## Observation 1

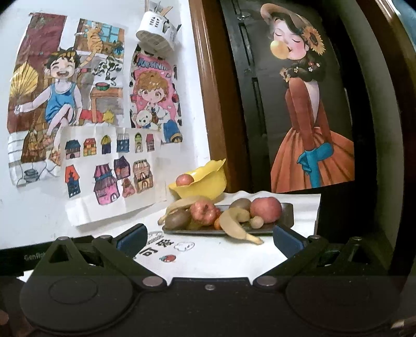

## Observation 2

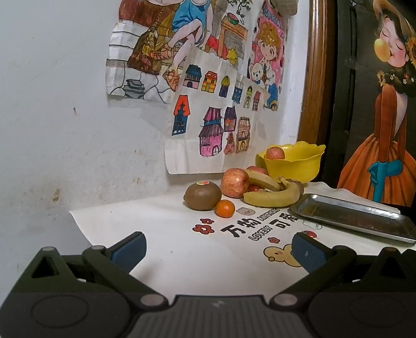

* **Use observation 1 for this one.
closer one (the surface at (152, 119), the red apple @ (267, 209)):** The red apple @ (267, 209).
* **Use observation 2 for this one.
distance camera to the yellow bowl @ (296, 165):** 24.3 in.
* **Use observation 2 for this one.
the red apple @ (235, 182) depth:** 18.9 in.
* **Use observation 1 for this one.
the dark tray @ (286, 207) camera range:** 18.9 in.
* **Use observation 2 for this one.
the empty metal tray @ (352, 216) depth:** 17.5 in.
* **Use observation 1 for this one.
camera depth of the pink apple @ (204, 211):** 17.9 in.
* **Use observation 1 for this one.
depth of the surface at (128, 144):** 22.3 in.
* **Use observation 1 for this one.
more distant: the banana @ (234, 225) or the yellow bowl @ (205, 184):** The yellow bowl.
